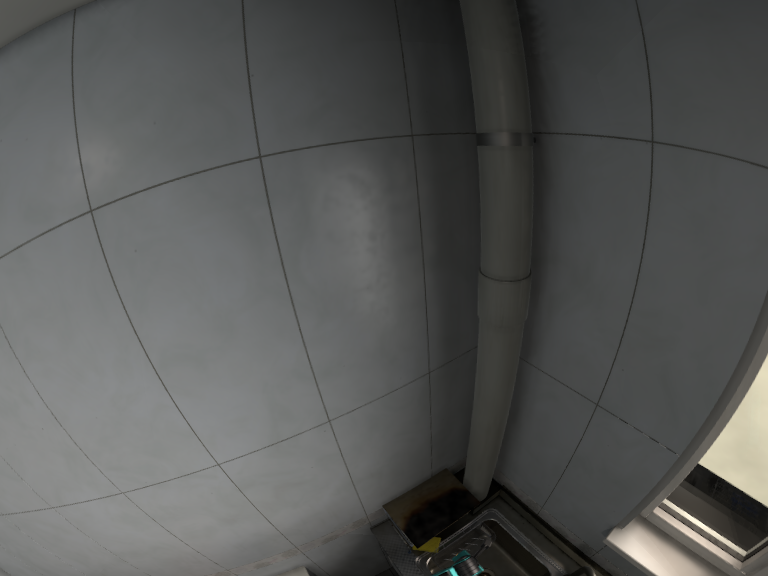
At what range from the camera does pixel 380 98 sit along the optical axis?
51.6 centimetres

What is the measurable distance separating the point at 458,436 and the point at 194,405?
907 millimetres

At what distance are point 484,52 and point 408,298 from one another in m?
0.536

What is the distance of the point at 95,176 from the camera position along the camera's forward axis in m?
0.317

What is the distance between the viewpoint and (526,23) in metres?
0.449

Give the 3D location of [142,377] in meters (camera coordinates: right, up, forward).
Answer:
(-0.451, -0.167, 0.450)

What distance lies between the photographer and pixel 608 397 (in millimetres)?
580

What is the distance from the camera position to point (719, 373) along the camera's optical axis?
0.323m

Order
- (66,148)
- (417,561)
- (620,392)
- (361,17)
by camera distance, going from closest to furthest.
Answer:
1. (66,148)
2. (361,17)
3. (620,392)
4. (417,561)

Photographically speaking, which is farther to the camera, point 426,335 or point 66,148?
point 426,335

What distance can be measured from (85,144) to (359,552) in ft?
5.504

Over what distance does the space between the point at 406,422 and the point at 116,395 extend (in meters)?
0.752

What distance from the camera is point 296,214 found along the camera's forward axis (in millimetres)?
518

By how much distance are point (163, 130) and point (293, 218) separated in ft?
0.893

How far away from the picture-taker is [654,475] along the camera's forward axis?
46.2 centimetres

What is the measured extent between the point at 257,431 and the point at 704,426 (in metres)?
0.978

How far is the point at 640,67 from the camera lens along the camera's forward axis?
0.309 metres

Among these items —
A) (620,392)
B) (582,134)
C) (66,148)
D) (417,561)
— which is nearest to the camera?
(66,148)

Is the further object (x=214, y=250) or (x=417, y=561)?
(x=417, y=561)

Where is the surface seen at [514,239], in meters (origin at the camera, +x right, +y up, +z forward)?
(0.252, 0.094, 0.567)

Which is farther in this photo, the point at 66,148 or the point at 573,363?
the point at 573,363

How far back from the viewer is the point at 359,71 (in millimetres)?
477

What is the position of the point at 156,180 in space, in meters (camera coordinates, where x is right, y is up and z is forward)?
(-0.352, 0.166, 0.377)
